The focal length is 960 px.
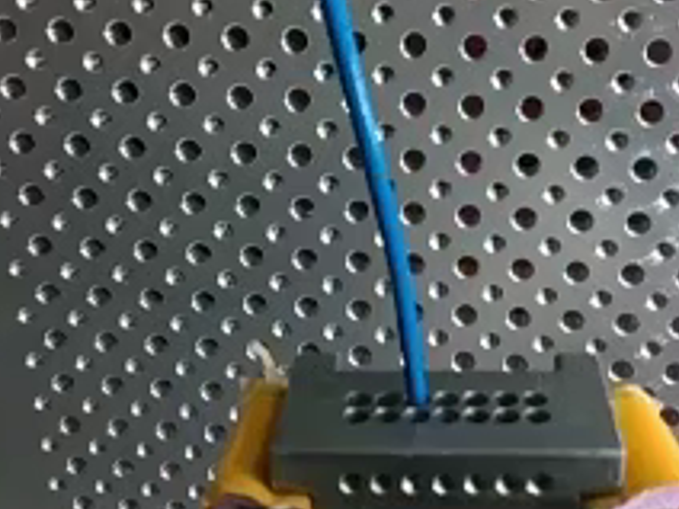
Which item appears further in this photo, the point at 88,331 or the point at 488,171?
the point at 88,331

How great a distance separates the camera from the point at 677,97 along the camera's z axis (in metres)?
0.313

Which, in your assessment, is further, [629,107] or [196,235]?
[196,235]

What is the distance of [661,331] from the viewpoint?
348mm

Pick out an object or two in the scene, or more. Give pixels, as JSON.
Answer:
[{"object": "connector", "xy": [449, 420]}]

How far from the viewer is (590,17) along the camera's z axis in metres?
0.308

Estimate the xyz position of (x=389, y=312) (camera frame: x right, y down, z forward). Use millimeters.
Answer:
(19, 22, 363)

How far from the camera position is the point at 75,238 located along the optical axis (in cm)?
37.3

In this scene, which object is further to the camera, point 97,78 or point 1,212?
point 1,212

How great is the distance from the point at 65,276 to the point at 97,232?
0.025 meters

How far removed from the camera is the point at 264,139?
344 millimetres

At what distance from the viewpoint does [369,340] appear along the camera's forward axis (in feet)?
1.214

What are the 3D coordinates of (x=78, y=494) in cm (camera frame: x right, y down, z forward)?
(-11.1, 10.3, 42.3)

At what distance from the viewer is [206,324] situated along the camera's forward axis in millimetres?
379

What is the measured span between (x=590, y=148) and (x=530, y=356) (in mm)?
85

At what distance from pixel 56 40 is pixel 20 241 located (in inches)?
3.12

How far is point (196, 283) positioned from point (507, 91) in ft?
0.452

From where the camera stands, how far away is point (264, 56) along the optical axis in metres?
0.332
